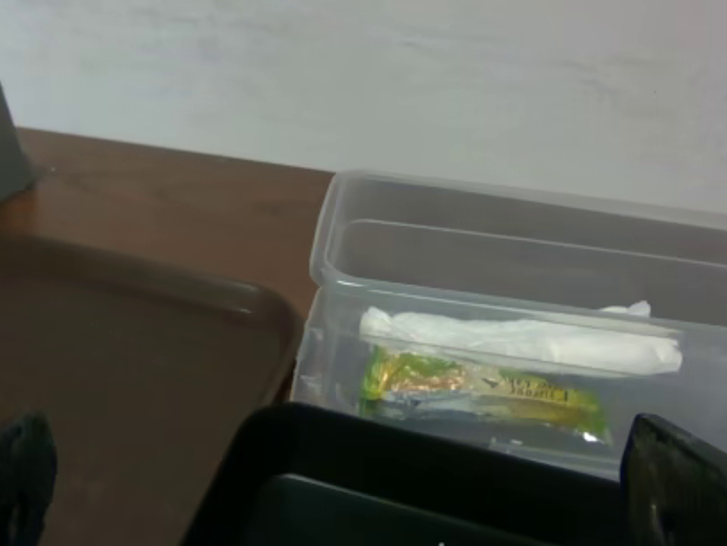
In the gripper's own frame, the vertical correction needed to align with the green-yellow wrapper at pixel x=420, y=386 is 13.1 cm down.
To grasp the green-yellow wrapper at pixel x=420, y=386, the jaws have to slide right.
